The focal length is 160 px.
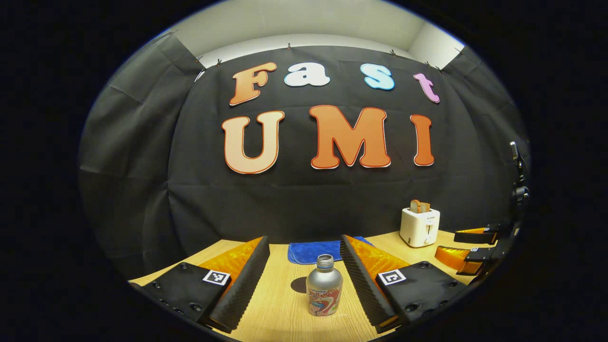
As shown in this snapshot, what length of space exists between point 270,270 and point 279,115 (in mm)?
687

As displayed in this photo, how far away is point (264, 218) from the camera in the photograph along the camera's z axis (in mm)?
613

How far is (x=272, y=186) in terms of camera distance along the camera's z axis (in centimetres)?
61.2

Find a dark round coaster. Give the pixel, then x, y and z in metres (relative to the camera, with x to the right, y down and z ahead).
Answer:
(299, 284), at (-0.009, 0.349, 0.313)

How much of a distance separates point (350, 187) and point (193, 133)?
85.9 centimetres

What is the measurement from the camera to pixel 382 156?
599 mm

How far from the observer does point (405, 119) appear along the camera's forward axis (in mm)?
601

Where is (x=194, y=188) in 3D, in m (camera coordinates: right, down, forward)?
(-0.544, 0.090, 0.620)

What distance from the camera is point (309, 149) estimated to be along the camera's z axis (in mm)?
609

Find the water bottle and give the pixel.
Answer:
(324, 290)

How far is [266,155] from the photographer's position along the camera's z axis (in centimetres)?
61.6

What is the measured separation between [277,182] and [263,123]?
303 millimetres

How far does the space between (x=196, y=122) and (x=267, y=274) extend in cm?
88.6

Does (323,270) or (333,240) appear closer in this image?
(323,270)

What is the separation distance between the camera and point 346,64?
24.84 inches

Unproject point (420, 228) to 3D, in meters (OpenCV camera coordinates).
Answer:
(0.428, 0.229, 0.398)

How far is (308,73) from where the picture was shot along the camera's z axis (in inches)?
25.01

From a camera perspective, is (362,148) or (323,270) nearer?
(323,270)
